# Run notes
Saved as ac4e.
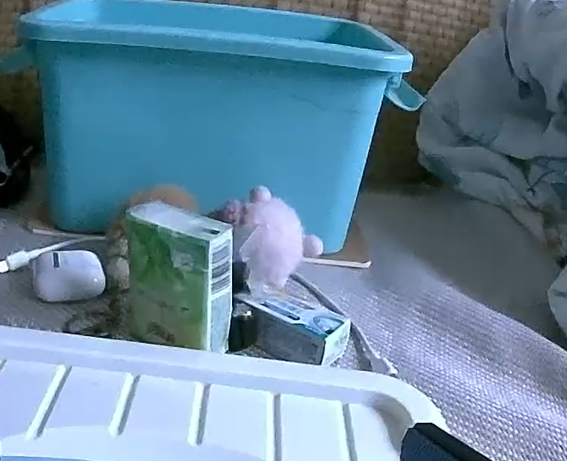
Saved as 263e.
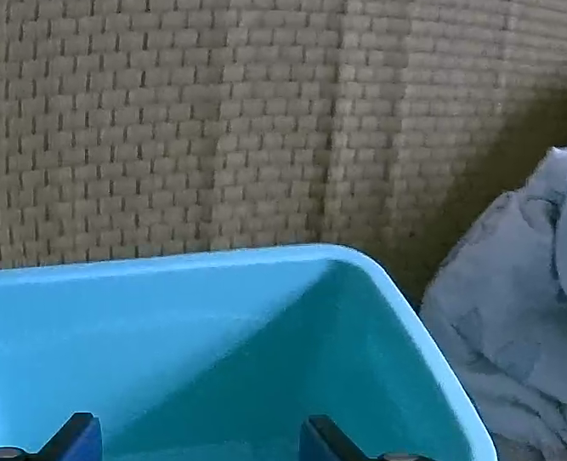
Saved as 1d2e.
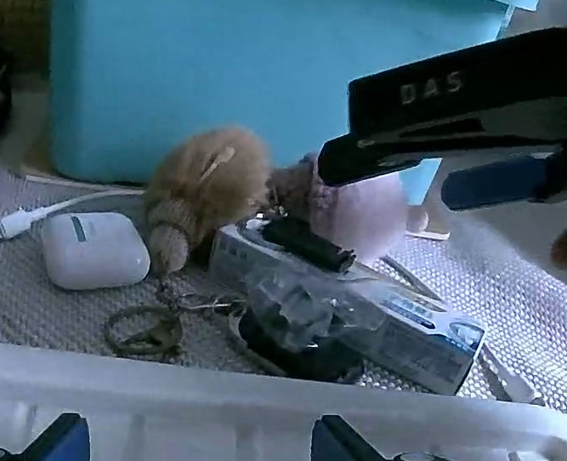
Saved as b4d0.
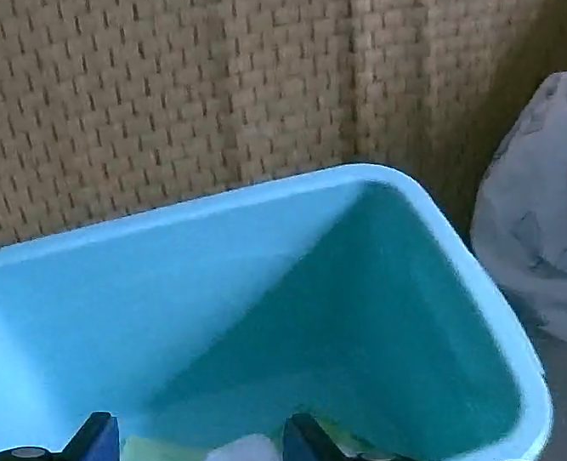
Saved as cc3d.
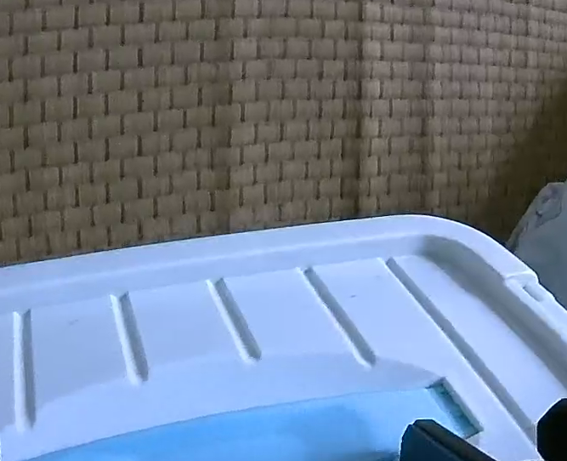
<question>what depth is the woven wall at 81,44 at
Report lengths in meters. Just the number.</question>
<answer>0.31</answer>
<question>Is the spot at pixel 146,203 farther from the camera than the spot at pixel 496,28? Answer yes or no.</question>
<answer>no</answer>
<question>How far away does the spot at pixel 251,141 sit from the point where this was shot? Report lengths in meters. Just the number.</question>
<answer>0.36</answer>
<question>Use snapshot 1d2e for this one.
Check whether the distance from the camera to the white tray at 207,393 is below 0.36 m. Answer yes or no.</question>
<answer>yes</answer>
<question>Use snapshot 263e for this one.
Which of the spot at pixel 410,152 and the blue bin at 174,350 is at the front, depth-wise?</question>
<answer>blue bin at 174,350</answer>
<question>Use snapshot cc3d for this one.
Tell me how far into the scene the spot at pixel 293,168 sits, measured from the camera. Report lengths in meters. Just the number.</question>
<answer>0.38</answer>
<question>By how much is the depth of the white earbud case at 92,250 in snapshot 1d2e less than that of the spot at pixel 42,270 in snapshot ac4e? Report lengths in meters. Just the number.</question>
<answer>0.12</answer>
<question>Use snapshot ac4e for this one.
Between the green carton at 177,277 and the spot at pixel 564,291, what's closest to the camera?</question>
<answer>green carton at 177,277</answer>
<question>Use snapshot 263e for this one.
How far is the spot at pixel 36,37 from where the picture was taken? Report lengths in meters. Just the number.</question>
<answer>0.35</answer>
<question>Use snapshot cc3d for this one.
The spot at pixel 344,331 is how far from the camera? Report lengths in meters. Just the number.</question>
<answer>0.20</answer>
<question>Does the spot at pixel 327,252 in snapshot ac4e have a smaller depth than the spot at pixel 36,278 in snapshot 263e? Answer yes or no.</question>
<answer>no</answer>
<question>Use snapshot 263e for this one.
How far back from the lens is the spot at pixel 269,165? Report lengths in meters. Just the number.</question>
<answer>0.44</answer>
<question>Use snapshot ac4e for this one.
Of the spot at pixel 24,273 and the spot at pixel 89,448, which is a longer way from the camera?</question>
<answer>spot at pixel 24,273</answer>
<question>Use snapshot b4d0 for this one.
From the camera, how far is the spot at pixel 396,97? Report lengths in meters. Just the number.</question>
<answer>0.43</answer>
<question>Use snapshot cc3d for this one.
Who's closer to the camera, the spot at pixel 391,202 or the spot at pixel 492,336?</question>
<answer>spot at pixel 492,336</answer>
